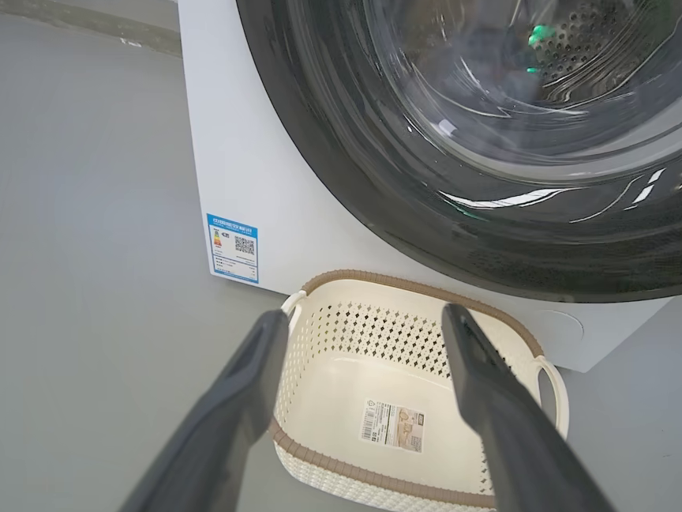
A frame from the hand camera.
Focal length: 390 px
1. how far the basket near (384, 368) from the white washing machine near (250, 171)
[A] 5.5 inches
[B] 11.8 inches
B
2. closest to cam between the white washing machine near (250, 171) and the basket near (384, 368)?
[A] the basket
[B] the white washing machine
B
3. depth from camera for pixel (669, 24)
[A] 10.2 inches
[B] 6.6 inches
A
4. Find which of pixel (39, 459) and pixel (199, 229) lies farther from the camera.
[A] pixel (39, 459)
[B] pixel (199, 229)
B
